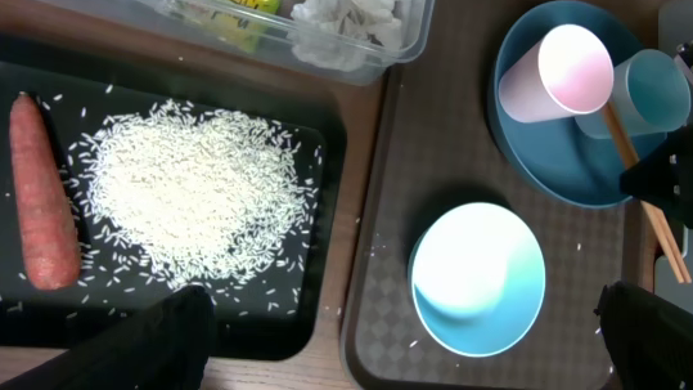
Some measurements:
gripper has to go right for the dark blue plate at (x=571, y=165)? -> Yes
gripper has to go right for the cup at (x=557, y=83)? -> Yes
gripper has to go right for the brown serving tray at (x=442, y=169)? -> Yes
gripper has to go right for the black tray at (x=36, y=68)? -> No
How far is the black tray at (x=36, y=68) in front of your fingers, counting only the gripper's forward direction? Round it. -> 9 inches
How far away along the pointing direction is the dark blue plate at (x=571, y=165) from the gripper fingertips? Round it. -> 12 inches
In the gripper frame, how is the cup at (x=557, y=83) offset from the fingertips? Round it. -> 5 inches right, then 1 inch down, then 11 inches forward
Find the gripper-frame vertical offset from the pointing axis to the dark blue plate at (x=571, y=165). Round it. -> 5 inches down
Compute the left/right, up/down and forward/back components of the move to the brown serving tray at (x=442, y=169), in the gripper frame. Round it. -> 1 inch to the right, then 4 inches down, then 11 inches forward
